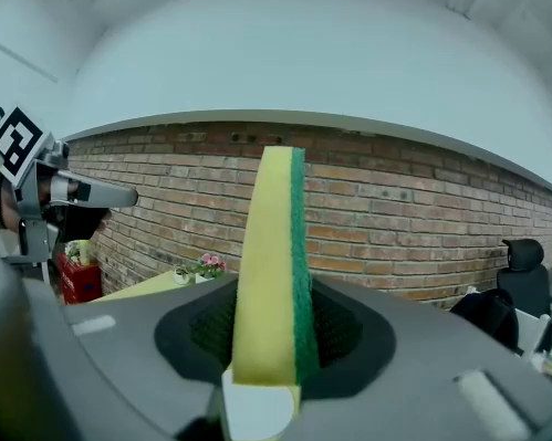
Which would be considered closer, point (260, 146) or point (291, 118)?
point (291, 118)

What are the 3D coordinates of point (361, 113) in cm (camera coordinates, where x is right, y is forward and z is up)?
(28.4, 44.5, 34.8)

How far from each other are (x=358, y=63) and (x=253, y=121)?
19.03 inches

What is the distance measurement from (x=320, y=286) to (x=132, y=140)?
1218 mm

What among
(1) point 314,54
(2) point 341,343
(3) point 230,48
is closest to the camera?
(2) point 341,343

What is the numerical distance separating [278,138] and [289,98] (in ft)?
0.573

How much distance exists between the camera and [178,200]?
70.9 centimetres

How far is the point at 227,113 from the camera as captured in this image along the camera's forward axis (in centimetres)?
53.8

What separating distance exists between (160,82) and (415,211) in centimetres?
130.6

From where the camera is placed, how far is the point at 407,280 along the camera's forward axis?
22.73 inches

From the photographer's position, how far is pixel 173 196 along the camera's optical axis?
0.713 m

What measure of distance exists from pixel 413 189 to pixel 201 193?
892mm

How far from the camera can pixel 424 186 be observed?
547 millimetres

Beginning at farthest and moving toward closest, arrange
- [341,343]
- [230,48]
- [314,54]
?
[230,48] > [314,54] > [341,343]

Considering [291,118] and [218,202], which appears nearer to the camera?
[291,118]

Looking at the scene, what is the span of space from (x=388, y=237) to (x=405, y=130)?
0.406m

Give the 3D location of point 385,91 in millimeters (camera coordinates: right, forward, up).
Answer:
(398, 423, 452)

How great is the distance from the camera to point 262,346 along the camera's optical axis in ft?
0.268

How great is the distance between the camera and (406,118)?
419 mm

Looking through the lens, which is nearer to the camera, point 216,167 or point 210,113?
point 210,113

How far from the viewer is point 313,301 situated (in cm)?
10.4

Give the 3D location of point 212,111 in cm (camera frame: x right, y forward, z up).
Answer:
(-24.4, 52.9, 40.7)

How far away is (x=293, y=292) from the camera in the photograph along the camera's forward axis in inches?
3.77
